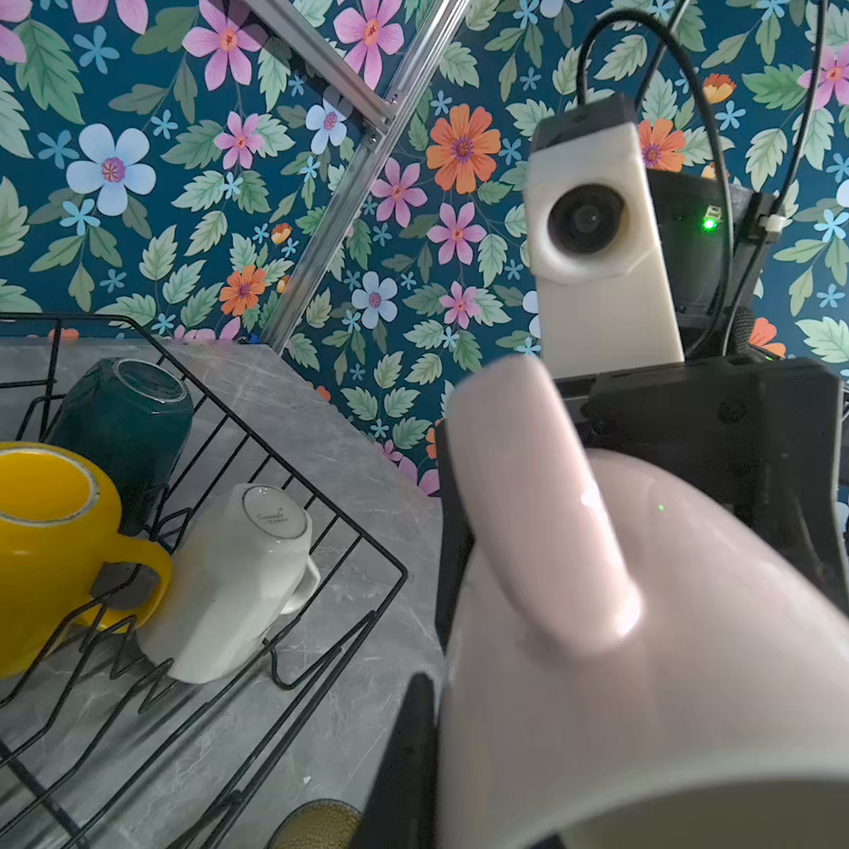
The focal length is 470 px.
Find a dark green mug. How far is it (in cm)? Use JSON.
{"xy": [122, 422], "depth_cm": 31.1}
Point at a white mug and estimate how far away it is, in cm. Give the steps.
Position in the image: (244, 567)
Opposite edges: (182, 542), (270, 625)
Size in pixels = √((270 − 182)² + (625 − 542)²) = 121 px
Real size ≈ 7.5 cm
Depth = focal length × real size / size in pixels = 470 × 7.5 / 121 = 29.1 cm
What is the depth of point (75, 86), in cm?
41.7
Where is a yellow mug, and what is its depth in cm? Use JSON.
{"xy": [8, 540], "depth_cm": 22.1}
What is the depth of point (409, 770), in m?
0.068
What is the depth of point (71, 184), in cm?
46.1
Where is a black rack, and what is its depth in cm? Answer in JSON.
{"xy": [93, 641], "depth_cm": 28.2}
